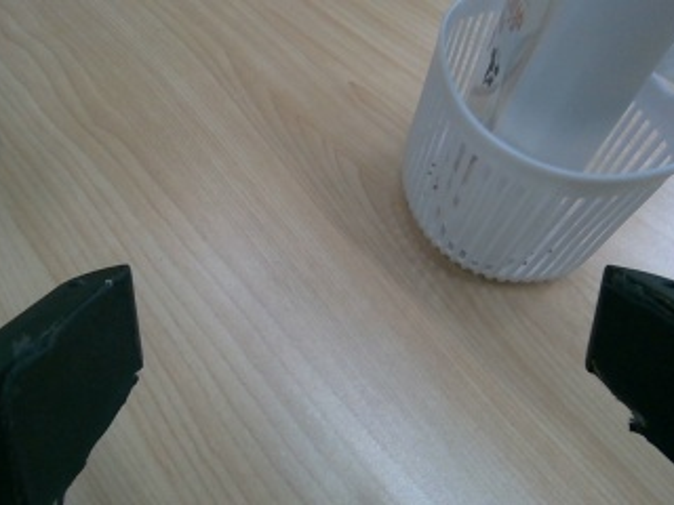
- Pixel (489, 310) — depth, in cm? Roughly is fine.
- 24 centimeters
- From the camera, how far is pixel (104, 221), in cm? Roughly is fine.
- 25 centimeters
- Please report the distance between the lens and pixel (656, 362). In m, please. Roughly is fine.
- 0.07 meters
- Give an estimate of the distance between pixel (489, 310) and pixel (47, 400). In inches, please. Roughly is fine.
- 8 inches
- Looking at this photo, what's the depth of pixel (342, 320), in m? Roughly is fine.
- 0.23 meters
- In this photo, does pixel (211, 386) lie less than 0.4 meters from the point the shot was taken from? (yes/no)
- yes
